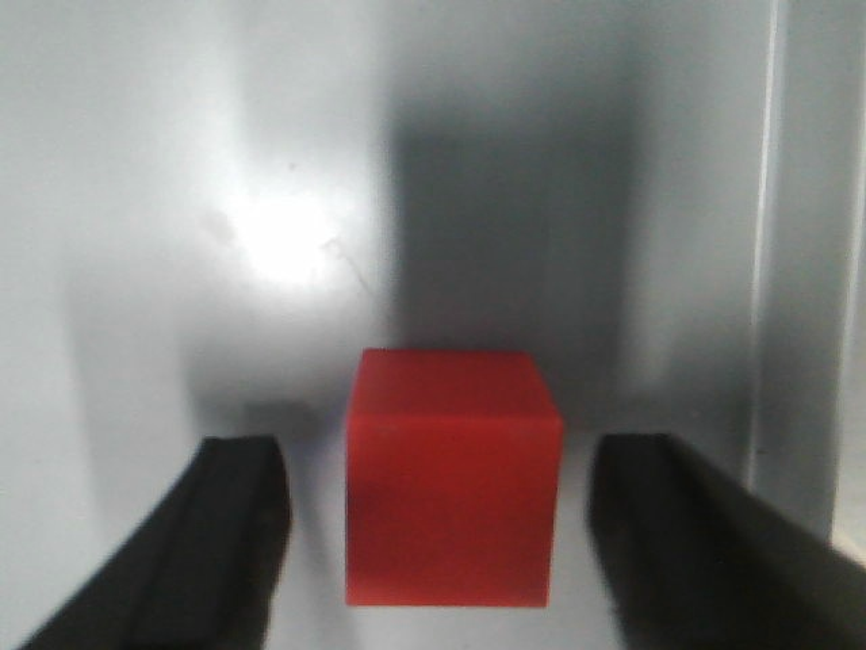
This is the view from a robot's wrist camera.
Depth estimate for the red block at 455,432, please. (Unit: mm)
Roughly 107 mm.

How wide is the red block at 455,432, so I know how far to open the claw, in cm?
Roughly 3.4 cm.

